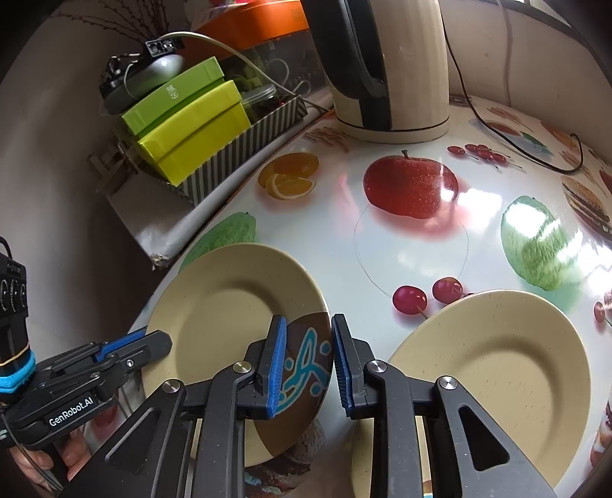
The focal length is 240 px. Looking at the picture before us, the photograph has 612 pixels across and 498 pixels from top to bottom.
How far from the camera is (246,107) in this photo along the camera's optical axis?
0.281 metres

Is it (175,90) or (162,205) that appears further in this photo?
(162,205)

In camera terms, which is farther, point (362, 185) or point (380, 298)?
point (362, 185)

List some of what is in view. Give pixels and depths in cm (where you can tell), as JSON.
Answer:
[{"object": "fruit-print table", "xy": [413, 261], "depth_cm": 14.0}, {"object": "cream kettle", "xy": [402, 69], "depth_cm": 14.5}, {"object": "clear lidded jar", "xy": [260, 98]}]

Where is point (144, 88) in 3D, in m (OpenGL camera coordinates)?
(-0.228, 0.242, -0.204)

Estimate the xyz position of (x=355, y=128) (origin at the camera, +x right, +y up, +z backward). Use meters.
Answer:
(0.054, 0.142, -0.223)

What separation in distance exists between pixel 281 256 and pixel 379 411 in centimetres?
10.4

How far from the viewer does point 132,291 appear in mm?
783

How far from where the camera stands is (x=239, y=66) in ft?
0.891

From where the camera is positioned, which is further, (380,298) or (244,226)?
(244,226)

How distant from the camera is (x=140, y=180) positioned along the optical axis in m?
0.434

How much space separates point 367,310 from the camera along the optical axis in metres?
0.133

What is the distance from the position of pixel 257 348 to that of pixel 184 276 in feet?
0.351

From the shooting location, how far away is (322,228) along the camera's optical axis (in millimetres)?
175

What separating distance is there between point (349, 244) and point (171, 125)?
0.252m

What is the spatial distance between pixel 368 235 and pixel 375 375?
106 millimetres

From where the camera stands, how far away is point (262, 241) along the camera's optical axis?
18.6cm

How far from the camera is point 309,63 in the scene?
0.338m
